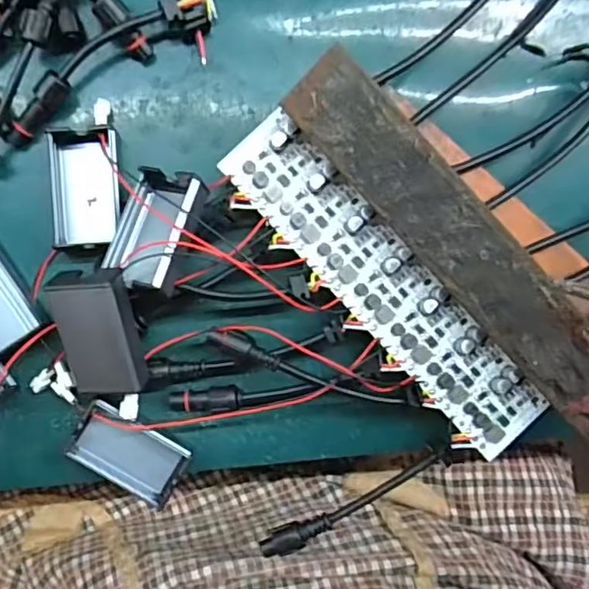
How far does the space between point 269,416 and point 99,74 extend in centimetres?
17.7

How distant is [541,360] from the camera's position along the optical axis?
254 mm

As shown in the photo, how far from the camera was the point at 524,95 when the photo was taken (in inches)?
11.51

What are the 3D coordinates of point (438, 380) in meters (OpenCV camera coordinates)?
(0.061, 0.038, 0.269)

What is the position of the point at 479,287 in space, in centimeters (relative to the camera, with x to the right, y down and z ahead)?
(7.2, -0.3, 25.0)

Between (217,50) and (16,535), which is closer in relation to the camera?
(217,50)

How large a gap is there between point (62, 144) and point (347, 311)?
14.7cm

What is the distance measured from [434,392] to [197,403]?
0.105 m

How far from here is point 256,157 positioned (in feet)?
0.848

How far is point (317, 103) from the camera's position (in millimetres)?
238

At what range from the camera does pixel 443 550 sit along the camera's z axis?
1.061ft

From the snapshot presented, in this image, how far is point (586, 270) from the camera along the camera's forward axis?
28.0cm

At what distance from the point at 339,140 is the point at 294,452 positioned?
0.142 meters

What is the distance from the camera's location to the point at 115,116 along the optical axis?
0.879ft

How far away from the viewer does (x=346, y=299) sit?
0.264 metres

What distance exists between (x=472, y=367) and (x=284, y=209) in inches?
4.26

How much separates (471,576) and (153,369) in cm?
19.5

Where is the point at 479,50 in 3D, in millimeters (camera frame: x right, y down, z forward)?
(82, -111, 288)

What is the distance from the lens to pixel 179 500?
36.1cm
